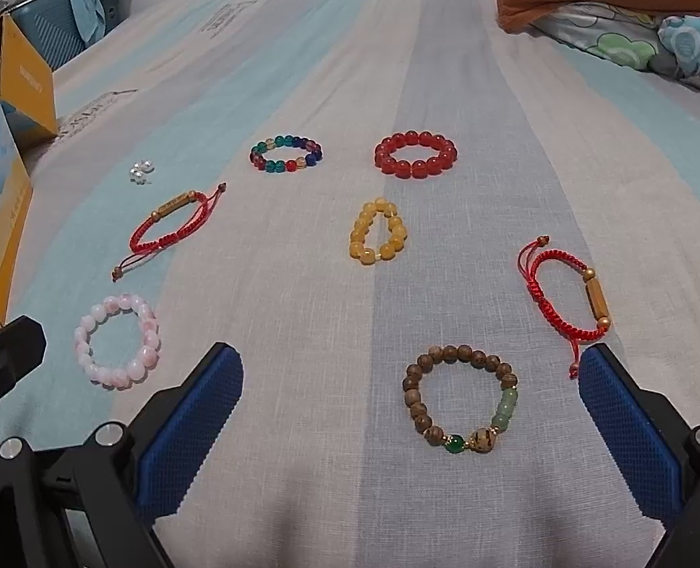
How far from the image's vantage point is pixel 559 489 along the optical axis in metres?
0.156

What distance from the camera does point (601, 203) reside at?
0.940 ft

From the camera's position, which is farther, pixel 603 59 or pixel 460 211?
pixel 603 59

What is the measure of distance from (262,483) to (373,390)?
7.4 cm

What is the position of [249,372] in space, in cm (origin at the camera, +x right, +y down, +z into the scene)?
(-5.5, 4.9, 21.9)

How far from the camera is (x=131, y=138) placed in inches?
17.51

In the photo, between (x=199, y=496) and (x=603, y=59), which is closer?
(x=199, y=496)

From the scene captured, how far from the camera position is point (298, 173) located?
0.345 m

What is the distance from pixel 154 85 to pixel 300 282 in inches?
22.85

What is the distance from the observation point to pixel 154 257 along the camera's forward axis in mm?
287

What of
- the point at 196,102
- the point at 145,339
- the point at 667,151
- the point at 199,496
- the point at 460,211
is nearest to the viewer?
the point at 199,496

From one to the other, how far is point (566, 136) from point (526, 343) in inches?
10.75

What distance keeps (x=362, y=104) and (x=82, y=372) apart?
39.9 cm

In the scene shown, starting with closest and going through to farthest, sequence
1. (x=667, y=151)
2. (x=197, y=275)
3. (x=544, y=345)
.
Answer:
1. (x=544, y=345)
2. (x=197, y=275)
3. (x=667, y=151)

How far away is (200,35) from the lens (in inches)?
32.81

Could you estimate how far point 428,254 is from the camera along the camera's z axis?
0.266m

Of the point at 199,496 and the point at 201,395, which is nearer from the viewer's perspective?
the point at 201,395

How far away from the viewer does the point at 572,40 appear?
64.6 centimetres

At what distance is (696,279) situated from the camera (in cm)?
21.8

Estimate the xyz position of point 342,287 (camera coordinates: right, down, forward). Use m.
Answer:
(-0.004, 0.002, 0.254)

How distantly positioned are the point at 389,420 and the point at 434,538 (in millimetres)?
63

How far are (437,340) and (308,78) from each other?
463 mm

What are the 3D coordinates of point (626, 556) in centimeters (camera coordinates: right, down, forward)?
(11.5, 13.1, 12.5)
